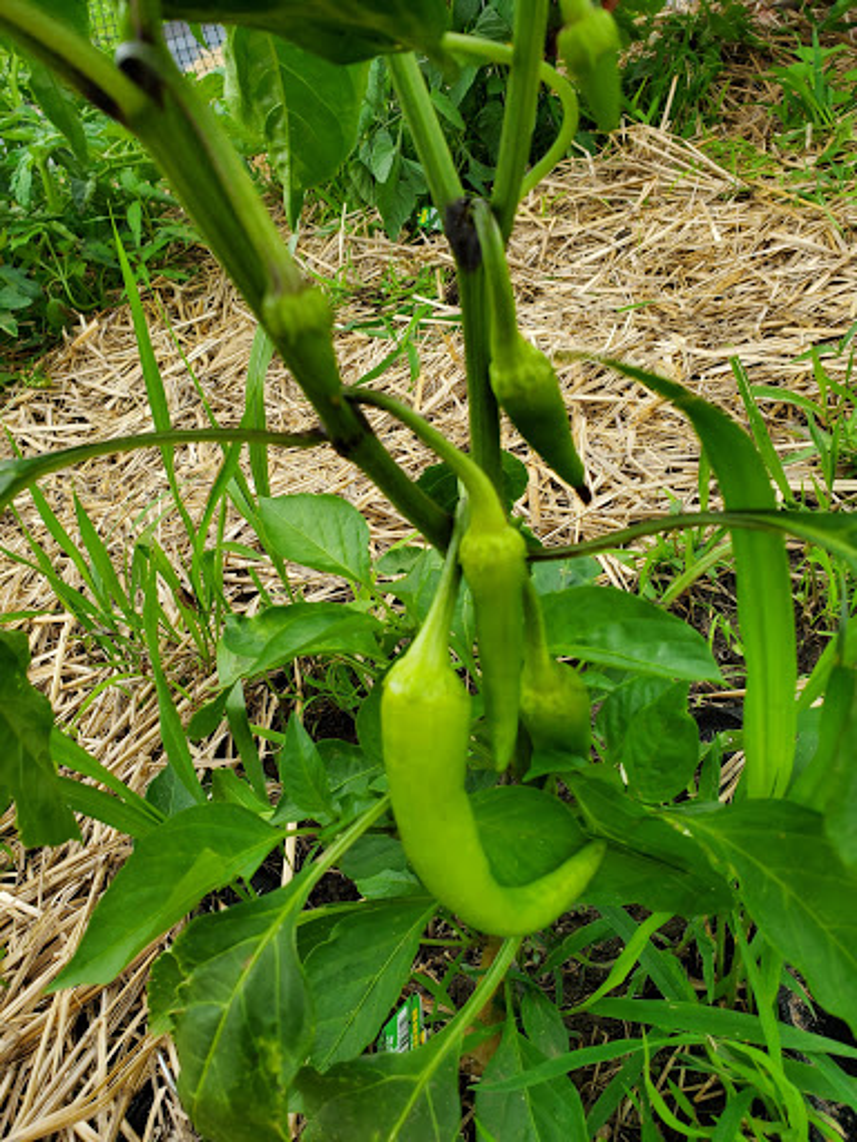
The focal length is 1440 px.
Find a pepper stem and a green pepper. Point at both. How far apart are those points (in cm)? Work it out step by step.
Pepper stem: pixel (447, 453), depth ≈ 39.1 cm
Green pepper: pixel (445, 797), depth ≈ 38.7 cm
Offset in the image plane ≈ 9.2 cm
Depth offset = 39.1 - 38.7 = 0.4 cm
Distance = √(offset in the image plane² + depth offset²) = √(9.2² + 0.4²) = 9.2 cm
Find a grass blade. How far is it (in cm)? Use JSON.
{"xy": [753, 587], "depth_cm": 44.8}
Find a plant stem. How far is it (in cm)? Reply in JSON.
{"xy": [465, 273], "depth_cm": 41.3}
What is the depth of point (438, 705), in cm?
37.8
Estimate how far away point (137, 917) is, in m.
0.452
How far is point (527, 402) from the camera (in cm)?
41.6
